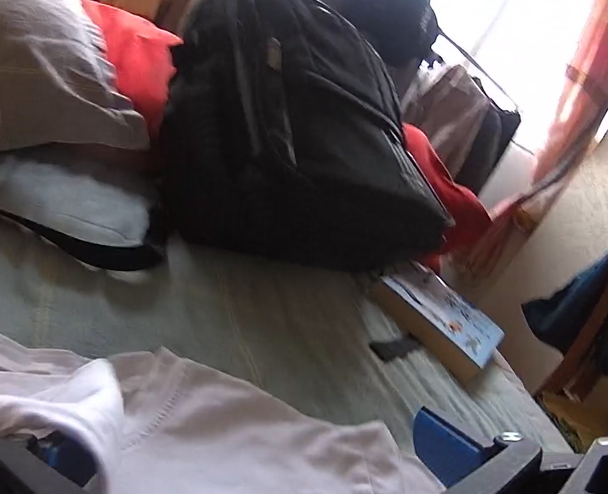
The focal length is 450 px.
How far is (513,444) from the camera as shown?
0.09 meters

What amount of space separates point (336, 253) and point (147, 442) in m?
0.35

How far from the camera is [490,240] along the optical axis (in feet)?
6.50

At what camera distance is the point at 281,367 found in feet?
1.12

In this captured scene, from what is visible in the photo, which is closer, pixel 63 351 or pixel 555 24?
pixel 63 351

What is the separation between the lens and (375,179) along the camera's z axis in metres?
0.44

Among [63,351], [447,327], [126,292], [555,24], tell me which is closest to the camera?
[63,351]

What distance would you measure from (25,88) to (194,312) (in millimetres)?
253

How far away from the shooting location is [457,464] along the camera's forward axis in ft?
0.35

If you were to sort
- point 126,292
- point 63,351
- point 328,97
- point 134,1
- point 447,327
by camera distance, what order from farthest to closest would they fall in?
point 134,1, point 447,327, point 328,97, point 126,292, point 63,351

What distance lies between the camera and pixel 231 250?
469 millimetres

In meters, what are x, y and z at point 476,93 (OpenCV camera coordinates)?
(0.734, -0.665, 1.769)

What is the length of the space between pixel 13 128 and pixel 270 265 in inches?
11.89

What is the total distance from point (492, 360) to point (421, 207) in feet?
1.21

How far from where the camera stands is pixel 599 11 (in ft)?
4.82

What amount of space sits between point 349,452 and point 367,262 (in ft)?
1.04

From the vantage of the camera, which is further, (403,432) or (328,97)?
(328,97)

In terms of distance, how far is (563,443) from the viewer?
58.0 centimetres

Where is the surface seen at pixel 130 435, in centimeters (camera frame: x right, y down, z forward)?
(-8.9, 9.6, 20.7)

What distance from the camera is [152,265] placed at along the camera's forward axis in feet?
1.20

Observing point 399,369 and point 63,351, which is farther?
point 399,369

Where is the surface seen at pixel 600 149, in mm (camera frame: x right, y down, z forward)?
(1256, -448, 1600)

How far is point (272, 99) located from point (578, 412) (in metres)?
1.24
